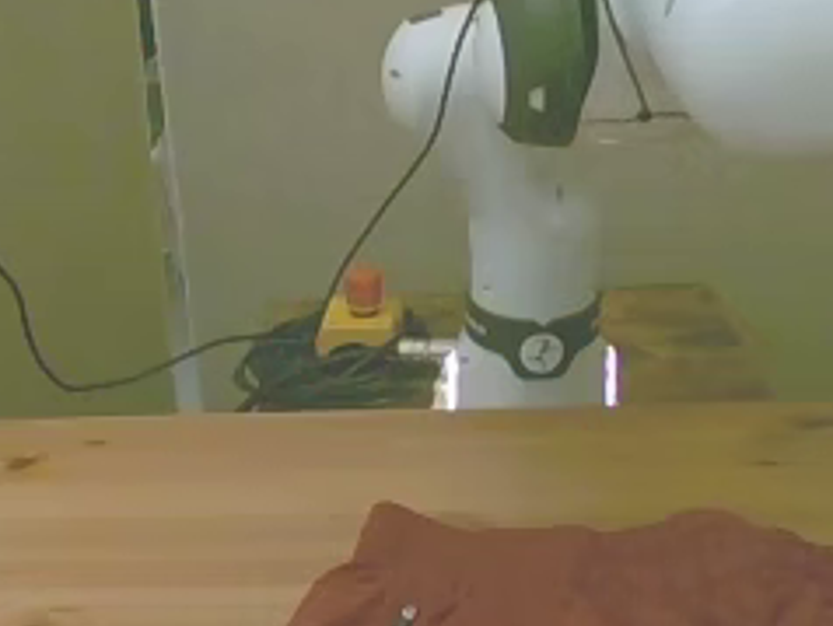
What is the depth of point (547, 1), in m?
0.718
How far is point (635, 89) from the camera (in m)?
0.739
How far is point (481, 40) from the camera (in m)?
0.756
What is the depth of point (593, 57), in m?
0.727
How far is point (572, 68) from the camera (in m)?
0.716
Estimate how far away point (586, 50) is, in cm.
72.6
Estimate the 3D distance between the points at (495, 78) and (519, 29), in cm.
3.2
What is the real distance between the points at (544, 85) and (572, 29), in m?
0.034
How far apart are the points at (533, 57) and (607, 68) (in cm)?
4.0
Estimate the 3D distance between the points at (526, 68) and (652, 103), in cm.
7.4
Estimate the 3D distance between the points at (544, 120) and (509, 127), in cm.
2.3
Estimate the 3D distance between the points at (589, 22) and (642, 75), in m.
0.040
